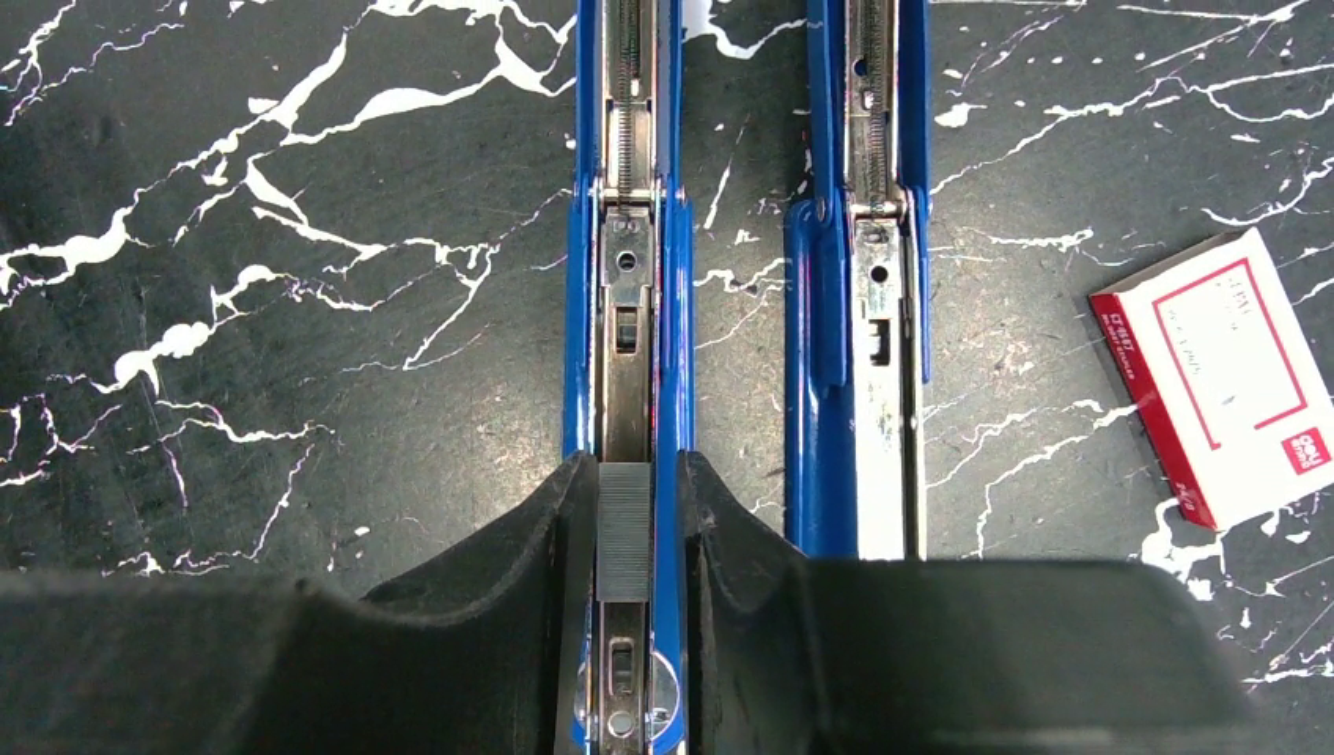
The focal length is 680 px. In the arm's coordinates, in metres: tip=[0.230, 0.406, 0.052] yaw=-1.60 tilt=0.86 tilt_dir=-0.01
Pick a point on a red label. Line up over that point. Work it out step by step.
Red label: at (1303, 447)
Going straight down, the gripper lands at: (633, 462)
Offset right in the image ≈ 0.170 m
Offset up in the image ≈ 0.000 m
Image right, in the arm's axes = (cos(yaw), sin(yaw)) = (cos(-1.60), sin(-1.60)) = (-0.029, -1.000)
Image up, in the arm's axes = (-sin(yaw), cos(yaw)) = (1.000, -0.029)
Move = offset right * image right + offset up * image up = 0.170 * (-0.029, -1.000) + 0.000 * (1.000, -0.029) = (-0.005, -0.170) m
New position = tip + move = (0.230, 0.406) + (-0.005, -0.170) = (0.225, 0.236) m
Length of the move = sqrt((-0.005)^2 + (-0.170)^2) = 0.170 m
Lined up before moving (within 0.02 m)? 0.170 >= 0.02, so no
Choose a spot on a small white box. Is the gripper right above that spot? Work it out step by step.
Small white box: at (1197, 321)
Going straight down, the gripper lands at: (633, 462)
Offset right in the image ≈ 0.142 m
Offset up in the image ≈ 0.032 m
Image right, in the arm's axes = (cos(yaw), sin(yaw)) = (cos(-1.60), sin(-1.60)) = (-0.029, -1.000)
Image up, in the arm's axes = (-sin(yaw), cos(yaw)) = (1.000, -0.029)
Move = offset right * image right + offset up * image up = 0.142 * (-0.029, -1.000) + 0.032 * (1.000, -0.029) = (0.028, -0.143) m
New position = tip + move = (0.230, 0.406) + (0.028, -0.143) = (0.258, 0.263) m
Length of the move = sqrt(0.028^2 + (-0.143)^2) = 0.146 m
Lined up (within 0.02 m)? 0.146 >= 0.02, so no
